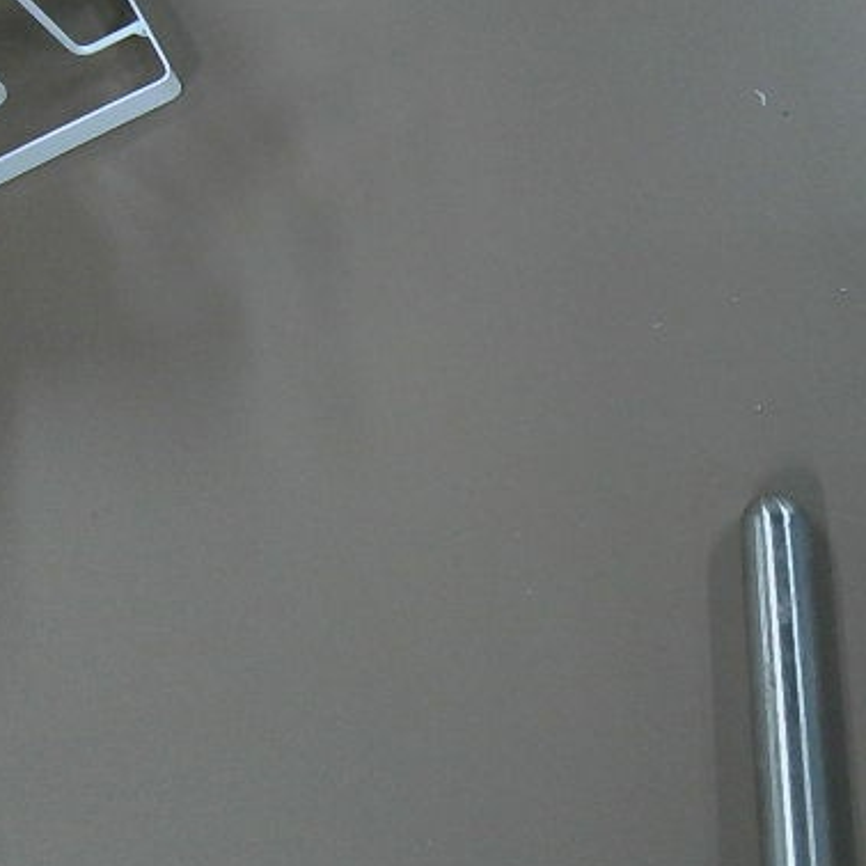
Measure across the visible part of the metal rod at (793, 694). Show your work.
True size ≈ 2.2 cm
Edges: (755, 698), (819, 693)
Size in the image = √((819 - 755)² + (698 - 693)²) = 64 px
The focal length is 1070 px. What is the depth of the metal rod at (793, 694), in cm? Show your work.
Depth = focal length × true size / size in the image = 1070 × 2.2 / 64 = 36.8 cm
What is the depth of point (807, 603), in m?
0.368
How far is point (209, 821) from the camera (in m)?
0.351
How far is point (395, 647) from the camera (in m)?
0.368
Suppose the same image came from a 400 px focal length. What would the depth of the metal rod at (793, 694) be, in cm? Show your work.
Depth = focal length × true size / size in the image = 400 × 2.2 / 64 = 13.8 cm
